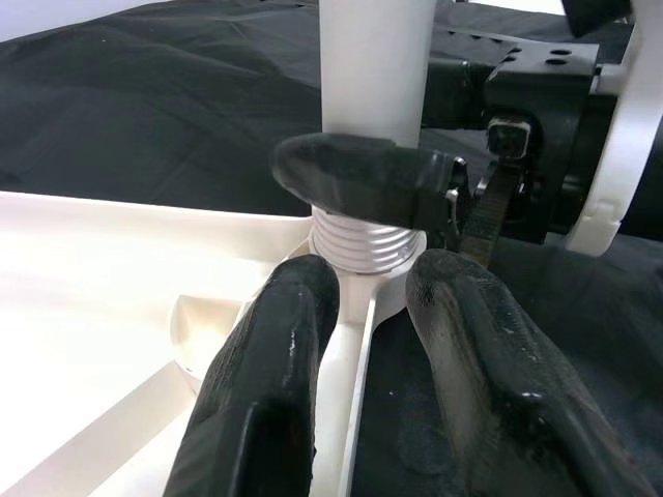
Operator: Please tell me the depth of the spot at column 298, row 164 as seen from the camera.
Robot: about 13.0 centimetres
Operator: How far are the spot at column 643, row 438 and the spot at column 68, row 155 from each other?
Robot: about 40.5 centimetres
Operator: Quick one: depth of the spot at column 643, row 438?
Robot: about 16.8 centimetres
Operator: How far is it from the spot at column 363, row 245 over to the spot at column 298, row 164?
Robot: about 4.7 centimetres
